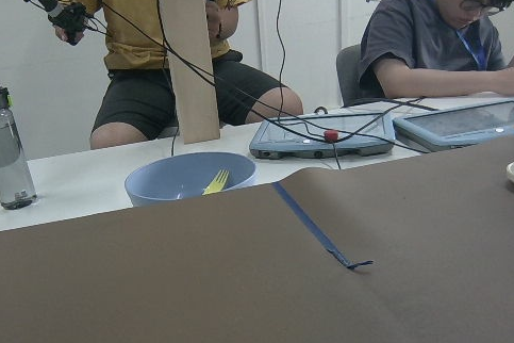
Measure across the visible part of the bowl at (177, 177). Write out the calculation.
Actual span ≈ 19.4 cm
Opposite edges: (126, 187), (253, 162)
Span in pixels = √((253 - 126)² + (187 - 162)²) = 129 px
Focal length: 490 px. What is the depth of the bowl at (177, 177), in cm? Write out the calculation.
Depth = focal length × actual span / span in pixels = 490 × 19.4 / 129 = 73.7 cm
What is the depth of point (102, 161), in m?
1.15
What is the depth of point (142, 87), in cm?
146.1
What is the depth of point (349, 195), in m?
0.58
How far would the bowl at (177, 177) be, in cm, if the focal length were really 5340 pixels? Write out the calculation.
Depth = focal length × actual span / span in pixels = 5340 × 19.4 / 129 = 803.1 cm
